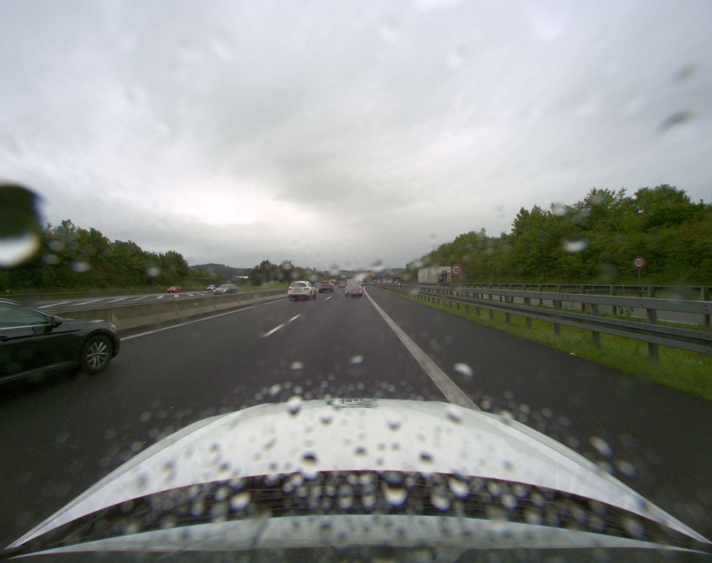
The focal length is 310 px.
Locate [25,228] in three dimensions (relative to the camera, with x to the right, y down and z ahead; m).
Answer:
(-44.21, -7.01, 40.70)

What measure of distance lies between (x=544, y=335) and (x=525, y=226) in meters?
49.1

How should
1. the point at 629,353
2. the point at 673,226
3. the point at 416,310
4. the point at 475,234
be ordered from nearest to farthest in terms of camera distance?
the point at 629,353 → the point at 416,310 → the point at 673,226 → the point at 475,234

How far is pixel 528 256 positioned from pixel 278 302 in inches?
1311

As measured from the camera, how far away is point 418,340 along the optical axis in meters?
7.96

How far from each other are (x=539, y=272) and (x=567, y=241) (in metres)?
5.34

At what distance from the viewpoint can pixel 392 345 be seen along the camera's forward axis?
746 centimetres

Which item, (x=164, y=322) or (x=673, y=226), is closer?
(x=164, y=322)

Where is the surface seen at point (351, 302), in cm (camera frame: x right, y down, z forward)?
(-36, 152, 2295)

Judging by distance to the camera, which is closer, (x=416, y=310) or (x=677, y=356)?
(x=677, y=356)

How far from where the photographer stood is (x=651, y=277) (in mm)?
24239

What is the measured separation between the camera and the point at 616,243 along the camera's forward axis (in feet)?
90.5

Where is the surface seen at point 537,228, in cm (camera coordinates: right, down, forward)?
(2361, -677, 4145)

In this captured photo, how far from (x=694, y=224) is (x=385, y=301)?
23.0m

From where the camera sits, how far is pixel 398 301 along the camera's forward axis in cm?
2331

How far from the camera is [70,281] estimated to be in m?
47.7

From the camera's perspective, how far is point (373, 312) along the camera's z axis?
15.0m

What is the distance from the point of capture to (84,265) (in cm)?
5056

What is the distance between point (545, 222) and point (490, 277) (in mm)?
14348

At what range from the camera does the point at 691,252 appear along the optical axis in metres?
22.7

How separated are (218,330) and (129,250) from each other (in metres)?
73.6

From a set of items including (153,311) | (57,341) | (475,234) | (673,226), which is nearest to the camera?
(57,341)

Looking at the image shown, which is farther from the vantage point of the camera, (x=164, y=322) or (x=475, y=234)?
(x=475, y=234)
